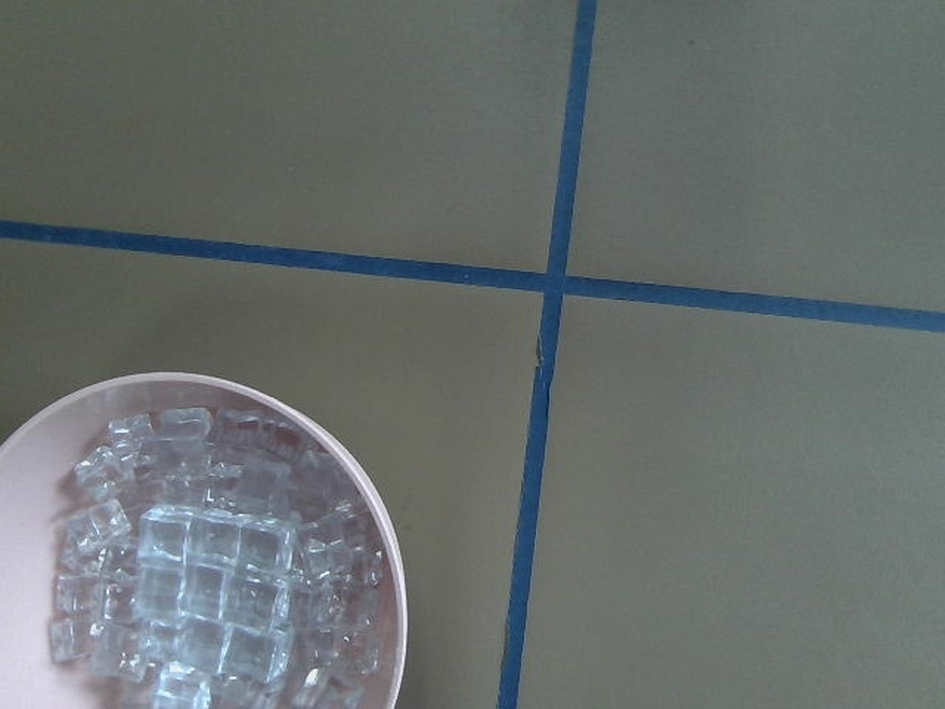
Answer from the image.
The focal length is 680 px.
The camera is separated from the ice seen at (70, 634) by 13.0 inches.
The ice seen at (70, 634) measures 0.8 inches across.
